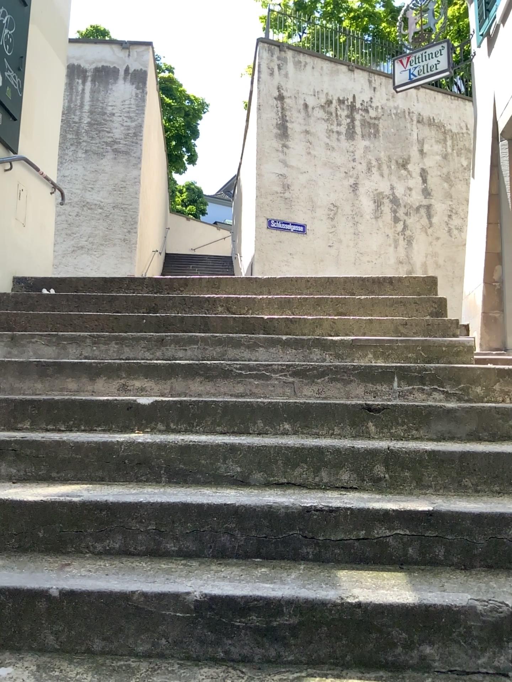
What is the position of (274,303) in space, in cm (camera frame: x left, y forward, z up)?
(-11, 359, 22)

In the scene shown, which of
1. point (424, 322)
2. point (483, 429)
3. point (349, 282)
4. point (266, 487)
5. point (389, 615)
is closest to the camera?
point (389, 615)

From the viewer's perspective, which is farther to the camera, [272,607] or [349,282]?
[349,282]

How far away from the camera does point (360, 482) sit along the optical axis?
194 cm

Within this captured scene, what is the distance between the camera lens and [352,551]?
5.55 feet

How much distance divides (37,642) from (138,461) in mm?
737

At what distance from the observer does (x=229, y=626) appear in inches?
55.0

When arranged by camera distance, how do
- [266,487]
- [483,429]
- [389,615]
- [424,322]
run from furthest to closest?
[424,322]
[483,429]
[266,487]
[389,615]

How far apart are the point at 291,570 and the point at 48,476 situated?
0.93 m

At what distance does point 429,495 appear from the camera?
72.1 inches

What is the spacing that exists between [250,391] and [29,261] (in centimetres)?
249

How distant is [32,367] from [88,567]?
149 cm

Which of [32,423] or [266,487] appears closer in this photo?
[266,487]

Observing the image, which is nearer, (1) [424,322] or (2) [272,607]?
(2) [272,607]

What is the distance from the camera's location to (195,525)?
1730 mm

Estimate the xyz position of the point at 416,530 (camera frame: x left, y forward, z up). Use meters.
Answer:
(-0.47, 1.69, -0.57)

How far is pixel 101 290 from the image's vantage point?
3908mm

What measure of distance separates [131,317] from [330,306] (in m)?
1.22

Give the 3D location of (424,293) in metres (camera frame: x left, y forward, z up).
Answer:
(-1.07, 3.63, 0.29)

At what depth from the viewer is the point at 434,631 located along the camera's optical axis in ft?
4.50

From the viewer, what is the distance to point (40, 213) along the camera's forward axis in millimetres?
4312

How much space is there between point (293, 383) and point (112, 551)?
1177 mm

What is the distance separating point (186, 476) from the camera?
78.5 inches
